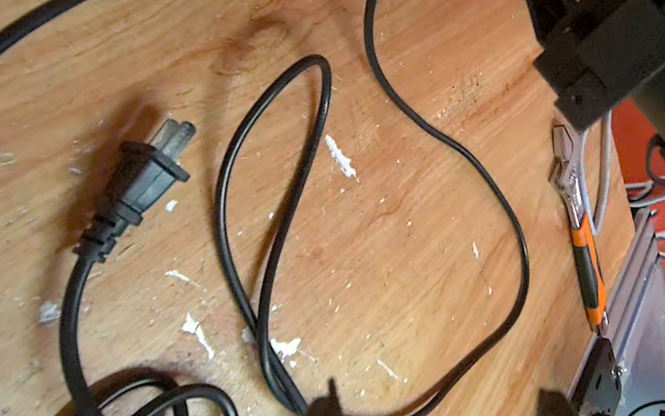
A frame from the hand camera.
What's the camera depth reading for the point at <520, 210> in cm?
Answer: Relative to the camera, the point at <520, 210> sits at a depth of 42.0 cm.
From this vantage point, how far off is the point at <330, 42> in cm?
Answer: The range from the camera to the point at <330, 42> is 28.3 cm.
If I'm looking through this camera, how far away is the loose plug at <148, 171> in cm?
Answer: The camera is separated from the loose plug at <148, 171> by 20.2 cm.
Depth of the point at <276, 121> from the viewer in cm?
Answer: The distance from the camera to the point at <276, 121> is 26.3 cm.
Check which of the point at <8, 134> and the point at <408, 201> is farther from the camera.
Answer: Comparing how far the point at <8, 134> and the point at <408, 201> are from the camera, the farther is the point at <408, 201>.
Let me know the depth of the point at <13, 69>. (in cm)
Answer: From the lens, the point at <13, 69> is about 19.6 cm away.
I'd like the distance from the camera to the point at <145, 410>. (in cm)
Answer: The camera's distance to the point at <145, 410> comes out to 22.1 cm.
